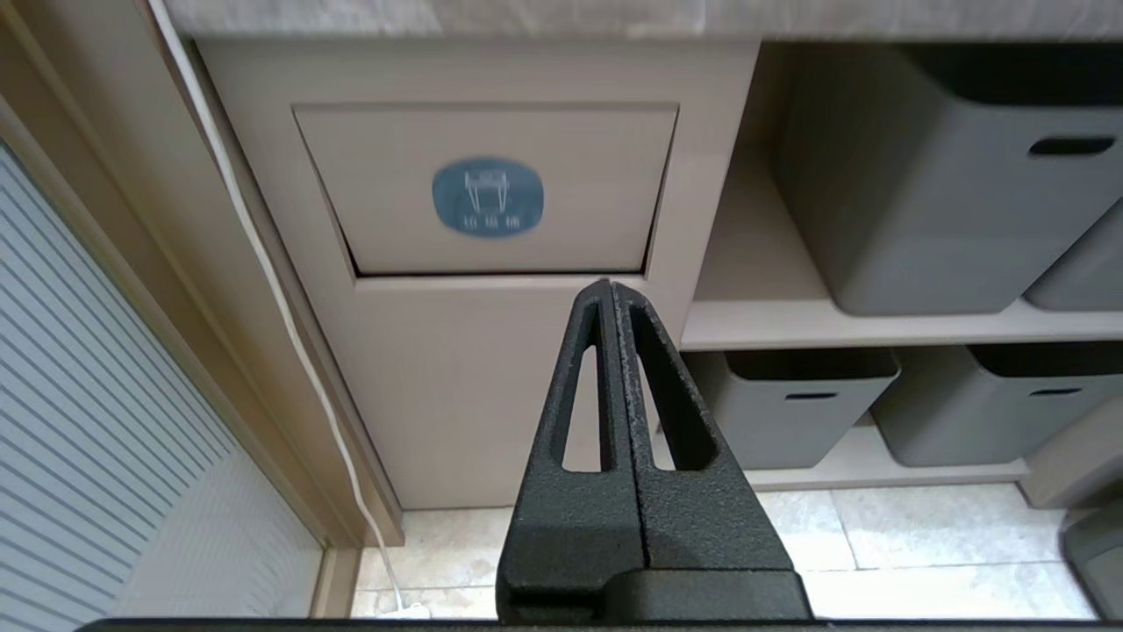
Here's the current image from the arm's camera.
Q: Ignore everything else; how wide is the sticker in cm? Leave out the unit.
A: 9.8
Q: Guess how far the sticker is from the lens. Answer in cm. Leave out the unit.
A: 50.6
